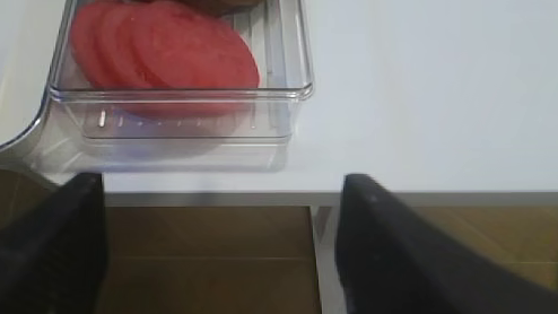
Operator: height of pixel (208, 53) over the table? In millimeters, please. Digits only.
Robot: 26
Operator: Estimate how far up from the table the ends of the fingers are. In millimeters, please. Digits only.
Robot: 155
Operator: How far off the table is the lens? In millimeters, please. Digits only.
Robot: 269
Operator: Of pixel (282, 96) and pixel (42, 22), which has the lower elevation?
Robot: pixel (42, 22)
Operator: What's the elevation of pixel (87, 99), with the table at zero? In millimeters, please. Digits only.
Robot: 47
